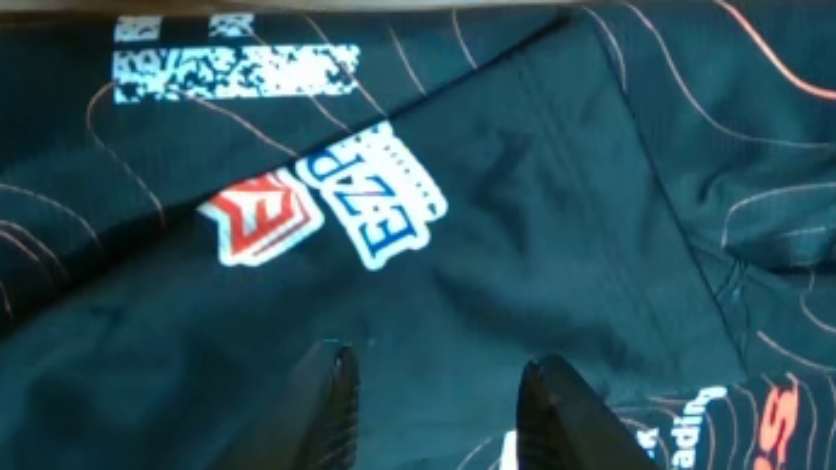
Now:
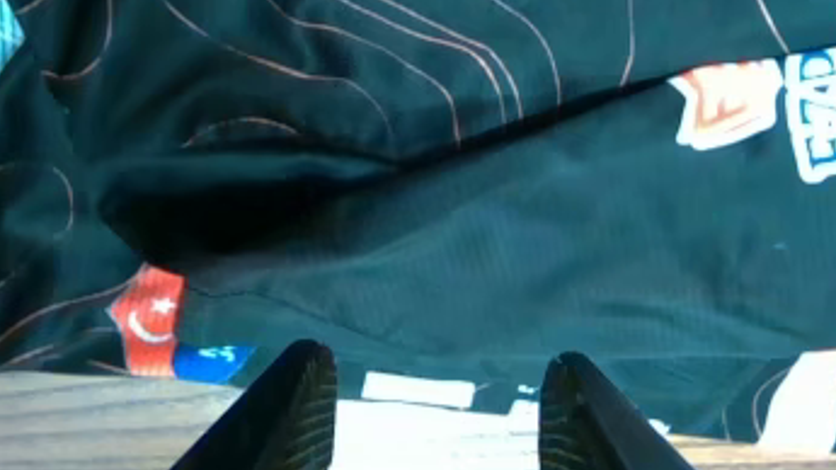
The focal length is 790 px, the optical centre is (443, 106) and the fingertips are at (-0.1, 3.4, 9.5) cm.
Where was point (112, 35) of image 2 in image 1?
out of view
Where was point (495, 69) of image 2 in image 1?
[22, 238]
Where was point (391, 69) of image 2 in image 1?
out of view
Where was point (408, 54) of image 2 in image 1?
out of view
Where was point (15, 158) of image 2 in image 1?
out of view
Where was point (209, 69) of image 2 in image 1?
out of view
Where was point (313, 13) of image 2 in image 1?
out of view
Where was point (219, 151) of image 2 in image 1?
out of view
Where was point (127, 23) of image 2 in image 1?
out of view
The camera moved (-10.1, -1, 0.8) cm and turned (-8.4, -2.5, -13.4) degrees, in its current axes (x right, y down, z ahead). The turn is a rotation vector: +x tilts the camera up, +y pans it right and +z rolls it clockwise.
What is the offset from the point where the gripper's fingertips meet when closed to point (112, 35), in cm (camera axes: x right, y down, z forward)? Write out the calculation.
Match in image 1: out of view, so can't triangulate
Depth by eye ≈ 15.6 cm
Right of the camera = (x - centre x) * depth / focal length = (112 - 443) * 15.6 / 790 = -6.5 cm
Down from the camera = (y - centre y) * depth / focal length = (35 - 106) * 15.6 / 790 = -1.4 cm
Offset = (right, down, depth) - fingertips = (-6.5, -1.4, 15.6) - (-0.1, 3.4, 9.5) = (-6.4, -4.8, 6.1) cm
Would closing now pinch that exact spot? no
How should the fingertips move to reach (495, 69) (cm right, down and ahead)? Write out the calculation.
Match in image 1: (22, 238)
Lens distortion: small
Without the rotation = (22, 238) rotated by (8.4, 2.5, 13.4) degrees = (62, 26)
Shift in x = 62 - 495 = -433 px
Pixels from centre = 62 - 443 = -381 px
Depth = (focal length * move right - pixels from centre * move ahead) / shift = (790 * (-10.1) - (-381) * 0.8) / (-433) = (-7979 - (-304.8)) / (-433) = -7674.2 / (-433) = 17.7 cm
Right of the camera = (x - centre x) * depth / focal length = (495 - 443) * 17.7 / 790 = 1.2 cm
Down from the camera = (y - centre y) * depth / focal length = (69 - 106) * 17.7 / 790 = -0.8 cm
Offset = (right, down, depth) - fingertips = (1.2, -0.8, 17.7) - (-0.1, 3.4, 9.5) = (1.3, -4.2, 8.2) cm
Would closing now pinch that exact spot? no
